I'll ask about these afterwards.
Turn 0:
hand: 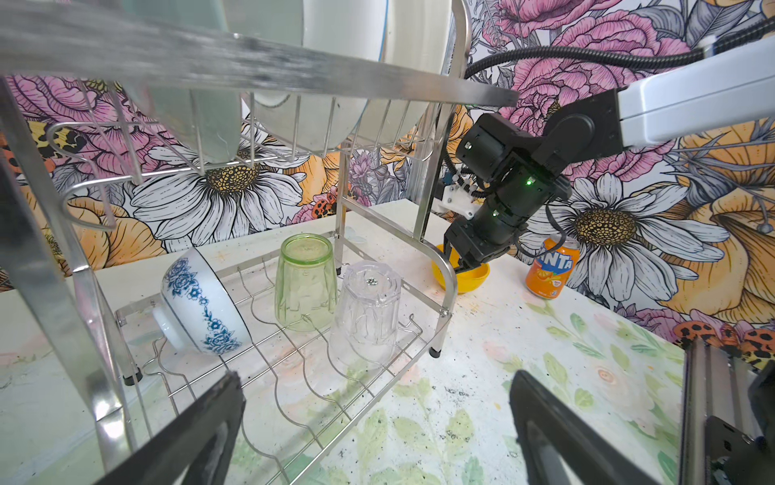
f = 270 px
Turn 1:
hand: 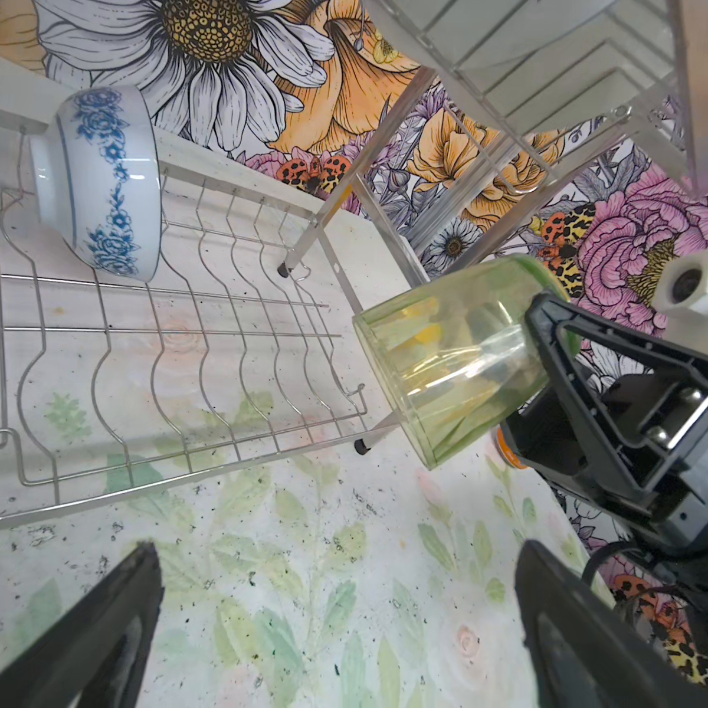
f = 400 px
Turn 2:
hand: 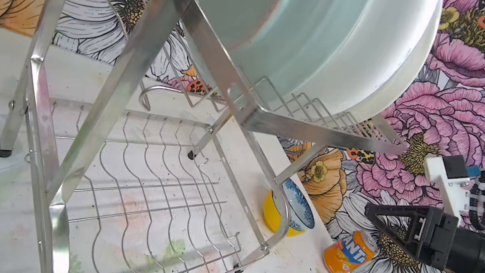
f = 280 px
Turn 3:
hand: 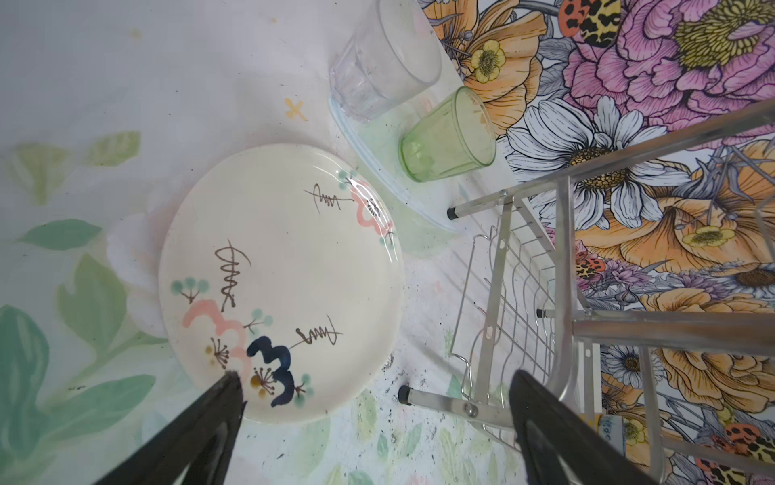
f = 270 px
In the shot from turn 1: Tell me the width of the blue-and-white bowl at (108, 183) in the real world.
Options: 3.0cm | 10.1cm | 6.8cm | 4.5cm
6.8cm
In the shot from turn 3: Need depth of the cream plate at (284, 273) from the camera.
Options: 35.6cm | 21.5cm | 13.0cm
21.5cm
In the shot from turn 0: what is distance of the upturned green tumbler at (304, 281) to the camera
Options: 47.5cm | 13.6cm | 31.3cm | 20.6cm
31.3cm
